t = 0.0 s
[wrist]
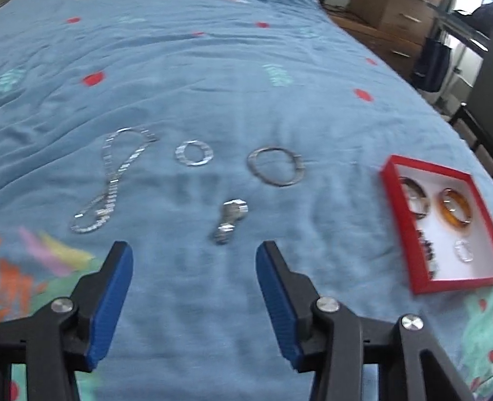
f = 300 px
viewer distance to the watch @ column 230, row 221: 32 centimeters
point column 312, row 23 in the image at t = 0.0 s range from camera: 93 centimeters
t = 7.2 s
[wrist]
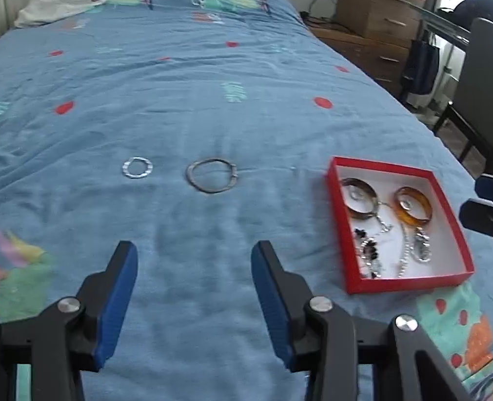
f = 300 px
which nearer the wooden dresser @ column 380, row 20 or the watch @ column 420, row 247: the watch
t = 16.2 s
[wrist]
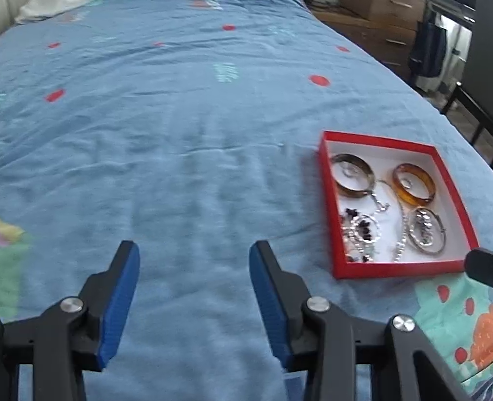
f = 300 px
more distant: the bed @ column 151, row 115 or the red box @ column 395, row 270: the bed
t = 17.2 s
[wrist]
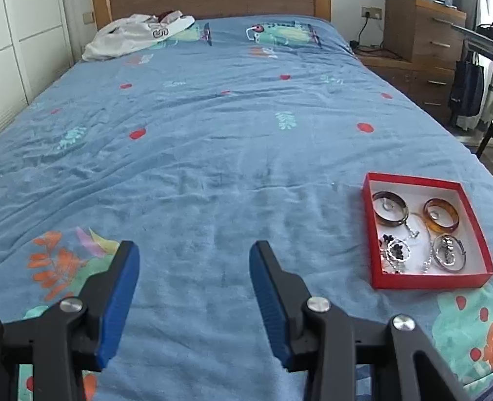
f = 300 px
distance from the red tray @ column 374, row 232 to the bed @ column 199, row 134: 42 centimeters
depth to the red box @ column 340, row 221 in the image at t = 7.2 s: 38 centimeters
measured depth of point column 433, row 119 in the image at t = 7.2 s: 176 centimeters
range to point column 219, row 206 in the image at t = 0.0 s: 33 centimeters
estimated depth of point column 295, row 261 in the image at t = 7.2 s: 34 centimeters
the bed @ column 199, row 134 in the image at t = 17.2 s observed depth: 64 centimeters
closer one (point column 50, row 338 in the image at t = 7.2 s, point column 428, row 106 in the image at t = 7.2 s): point column 50, row 338 in the image at t = 7.2 s
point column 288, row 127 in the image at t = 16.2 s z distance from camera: 46 centimeters
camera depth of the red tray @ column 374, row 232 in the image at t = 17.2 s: 40 centimeters
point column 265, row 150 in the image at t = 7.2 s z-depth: 47 centimeters
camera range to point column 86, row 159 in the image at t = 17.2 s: 56 centimeters
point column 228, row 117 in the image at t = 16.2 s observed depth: 46 centimeters
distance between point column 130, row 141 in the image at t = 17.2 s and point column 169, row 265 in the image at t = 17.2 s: 34 centimeters
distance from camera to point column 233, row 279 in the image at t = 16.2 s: 29 centimeters
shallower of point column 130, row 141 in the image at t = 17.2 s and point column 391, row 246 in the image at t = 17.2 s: point column 391, row 246 in the image at t = 17.2 s
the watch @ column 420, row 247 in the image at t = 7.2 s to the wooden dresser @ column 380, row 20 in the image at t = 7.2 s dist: 171 centimeters
